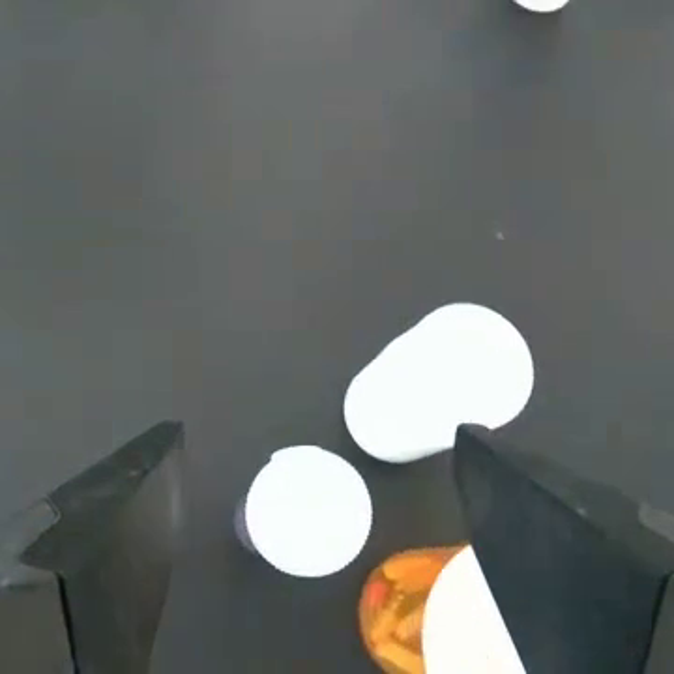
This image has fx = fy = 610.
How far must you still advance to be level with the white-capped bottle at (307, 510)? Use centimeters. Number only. 1.3
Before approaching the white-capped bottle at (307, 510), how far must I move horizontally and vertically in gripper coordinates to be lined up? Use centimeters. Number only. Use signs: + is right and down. (-0.2, 2.2)
